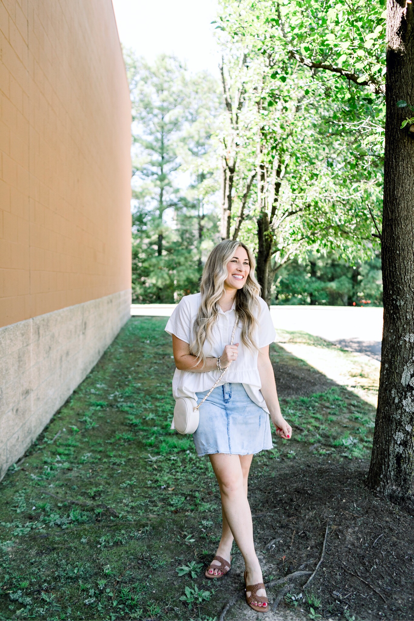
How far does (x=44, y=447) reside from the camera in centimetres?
477

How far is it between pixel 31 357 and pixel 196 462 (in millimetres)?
1841

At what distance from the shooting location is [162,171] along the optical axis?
102 feet

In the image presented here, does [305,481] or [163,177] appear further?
[163,177]

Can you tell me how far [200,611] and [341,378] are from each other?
6.37 metres

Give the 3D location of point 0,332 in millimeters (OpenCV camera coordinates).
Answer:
(-1543, 162, 3670)

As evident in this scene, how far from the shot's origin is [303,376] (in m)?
8.21

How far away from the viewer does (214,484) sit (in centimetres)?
411

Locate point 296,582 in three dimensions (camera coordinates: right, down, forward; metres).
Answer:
(0.49, 1.50, 2.70)

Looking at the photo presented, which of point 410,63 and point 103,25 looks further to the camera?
point 103,25

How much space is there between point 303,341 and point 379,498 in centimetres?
953

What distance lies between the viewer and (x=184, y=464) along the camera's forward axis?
456 cm

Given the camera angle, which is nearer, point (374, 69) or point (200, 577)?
point (200, 577)

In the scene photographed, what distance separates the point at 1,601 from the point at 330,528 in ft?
6.21

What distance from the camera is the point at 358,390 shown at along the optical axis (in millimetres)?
7574

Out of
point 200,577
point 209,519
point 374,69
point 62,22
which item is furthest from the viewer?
point 62,22

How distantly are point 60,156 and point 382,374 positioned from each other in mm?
4412

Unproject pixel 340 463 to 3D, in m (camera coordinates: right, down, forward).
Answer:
(1.20, 1.38, 4.42)

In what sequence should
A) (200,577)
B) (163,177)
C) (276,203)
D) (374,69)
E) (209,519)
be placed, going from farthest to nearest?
(163,177), (276,203), (374,69), (209,519), (200,577)

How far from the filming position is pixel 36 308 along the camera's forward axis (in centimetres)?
480

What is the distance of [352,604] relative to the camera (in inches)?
98.7

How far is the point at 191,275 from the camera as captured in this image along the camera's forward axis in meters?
30.7

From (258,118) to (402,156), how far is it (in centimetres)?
395
